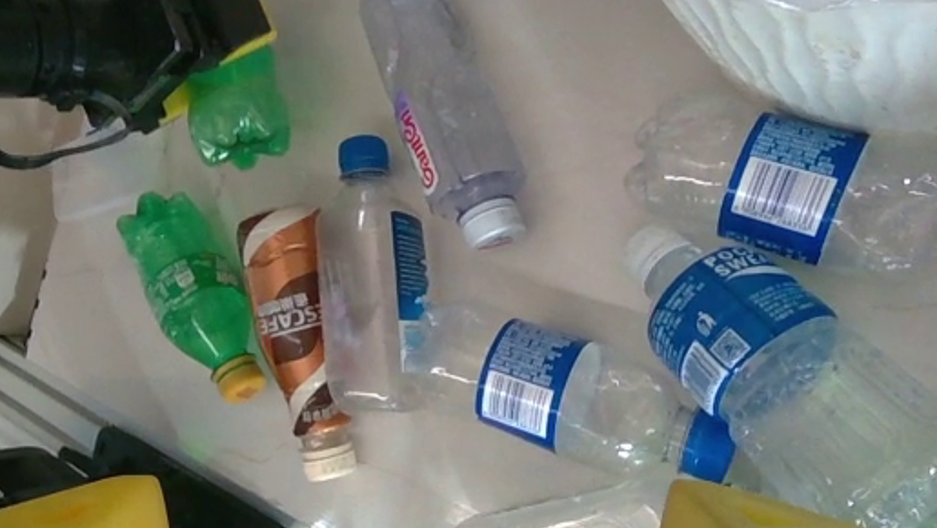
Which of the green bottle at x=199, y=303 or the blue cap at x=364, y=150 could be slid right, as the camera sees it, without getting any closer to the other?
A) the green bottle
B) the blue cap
B
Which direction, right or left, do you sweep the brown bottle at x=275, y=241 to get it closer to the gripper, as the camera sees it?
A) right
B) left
A
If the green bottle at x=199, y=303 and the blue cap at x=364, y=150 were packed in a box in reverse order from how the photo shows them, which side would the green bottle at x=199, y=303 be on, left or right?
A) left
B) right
B
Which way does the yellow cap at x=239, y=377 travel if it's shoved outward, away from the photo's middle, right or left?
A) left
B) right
A
